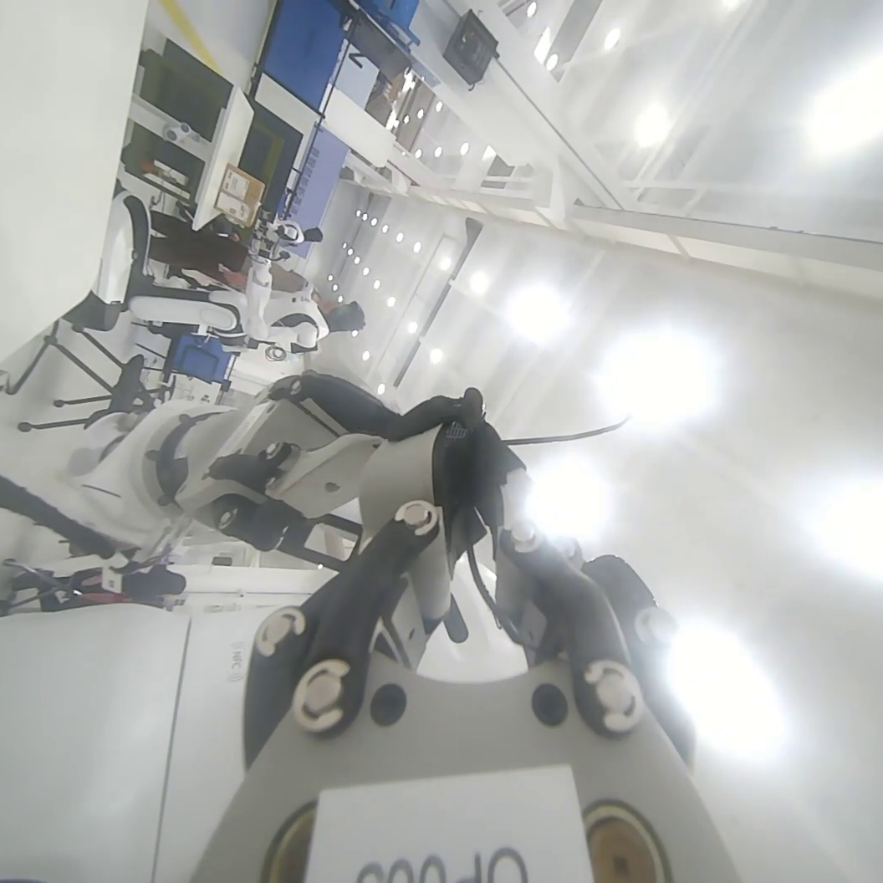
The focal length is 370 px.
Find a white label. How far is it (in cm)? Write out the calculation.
Pixel: (515, 826)
Opposite edges: (315, 824), (582, 824)
Apparent size = 582 − 315 = 267 px
Physical size ≈ 3.4 cm
Distance = focal length × physical size ÷ apparent size = 370 × 3.4 ÷ 267 = 4.7 cm
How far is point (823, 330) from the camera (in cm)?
283.4
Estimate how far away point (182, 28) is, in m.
2.490
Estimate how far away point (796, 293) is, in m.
3.007
